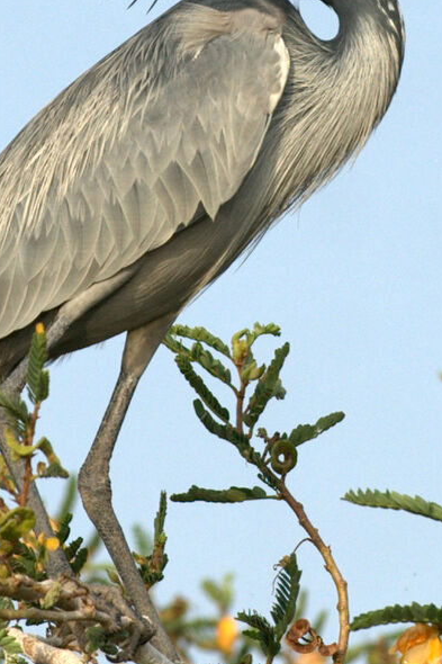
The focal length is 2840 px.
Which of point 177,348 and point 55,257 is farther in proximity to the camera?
point 55,257

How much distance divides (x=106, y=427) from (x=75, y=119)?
1.36 meters

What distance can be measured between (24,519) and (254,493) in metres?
1.96

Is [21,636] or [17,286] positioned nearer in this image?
[21,636]

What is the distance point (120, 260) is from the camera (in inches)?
418

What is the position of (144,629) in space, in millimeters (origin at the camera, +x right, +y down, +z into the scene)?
(-192, 745, 7125)

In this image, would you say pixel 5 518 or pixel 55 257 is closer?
pixel 5 518

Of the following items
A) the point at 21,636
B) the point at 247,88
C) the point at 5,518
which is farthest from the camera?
the point at 247,88

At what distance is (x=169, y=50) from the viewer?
36.6 ft

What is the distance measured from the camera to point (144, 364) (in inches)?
440

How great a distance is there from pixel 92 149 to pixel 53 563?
2.56 m

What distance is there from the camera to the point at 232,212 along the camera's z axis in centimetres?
1078

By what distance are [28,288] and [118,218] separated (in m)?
0.44

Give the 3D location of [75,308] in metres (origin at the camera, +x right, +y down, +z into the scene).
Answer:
(-0.54, -0.09, 10.57)

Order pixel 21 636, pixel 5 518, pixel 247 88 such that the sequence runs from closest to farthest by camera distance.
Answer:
pixel 5 518
pixel 21 636
pixel 247 88

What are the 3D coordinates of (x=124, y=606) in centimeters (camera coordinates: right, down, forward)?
(-25, 71, 737)

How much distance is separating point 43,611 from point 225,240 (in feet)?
16.7

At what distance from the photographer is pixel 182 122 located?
10.8m

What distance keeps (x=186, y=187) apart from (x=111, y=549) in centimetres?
137

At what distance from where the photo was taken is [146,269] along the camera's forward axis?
35.3ft

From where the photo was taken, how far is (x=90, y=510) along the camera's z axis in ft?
34.5

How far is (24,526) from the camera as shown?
524 cm

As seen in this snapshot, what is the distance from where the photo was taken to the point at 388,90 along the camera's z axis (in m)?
11.7
